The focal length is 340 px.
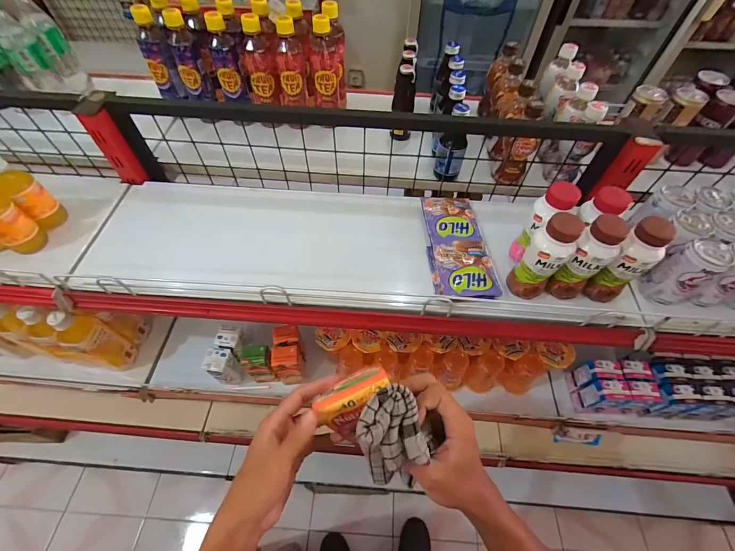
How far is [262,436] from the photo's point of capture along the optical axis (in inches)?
12.82

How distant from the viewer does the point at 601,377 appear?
2.068ft

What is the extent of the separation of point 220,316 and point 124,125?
0.377 m

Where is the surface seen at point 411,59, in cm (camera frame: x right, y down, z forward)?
(8.7, -42.3, 65.8)

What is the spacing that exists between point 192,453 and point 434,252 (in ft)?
4.410

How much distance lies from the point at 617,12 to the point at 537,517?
6.718 ft

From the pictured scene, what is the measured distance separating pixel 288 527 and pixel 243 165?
3.991 ft

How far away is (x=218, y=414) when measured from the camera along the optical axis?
1037mm

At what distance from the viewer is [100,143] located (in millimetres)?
574

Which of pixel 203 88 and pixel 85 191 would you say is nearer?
pixel 85 191

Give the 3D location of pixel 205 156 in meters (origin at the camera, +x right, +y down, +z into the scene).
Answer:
(-0.304, -0.223, 0.630)

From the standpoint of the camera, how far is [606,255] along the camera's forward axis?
16.49 inches

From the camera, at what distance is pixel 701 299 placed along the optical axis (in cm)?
48.6

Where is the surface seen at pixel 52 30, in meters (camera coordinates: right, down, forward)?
(-0.649, -0.504, 0.693)

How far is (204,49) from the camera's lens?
2.165 feet

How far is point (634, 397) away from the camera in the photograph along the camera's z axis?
616mm

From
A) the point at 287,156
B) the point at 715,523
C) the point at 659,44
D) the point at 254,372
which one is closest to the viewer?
the point at 287,156

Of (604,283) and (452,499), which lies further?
(604,283)

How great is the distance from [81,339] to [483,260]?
0.733 m

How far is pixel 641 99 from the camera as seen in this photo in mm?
600

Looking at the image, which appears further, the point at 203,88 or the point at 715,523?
the point at 715,523

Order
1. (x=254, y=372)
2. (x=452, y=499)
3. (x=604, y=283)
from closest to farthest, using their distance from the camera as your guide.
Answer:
(x=452, y=499)
(x=604, y=283)
(x=254, y=372)

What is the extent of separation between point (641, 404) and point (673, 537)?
1034 millimetres
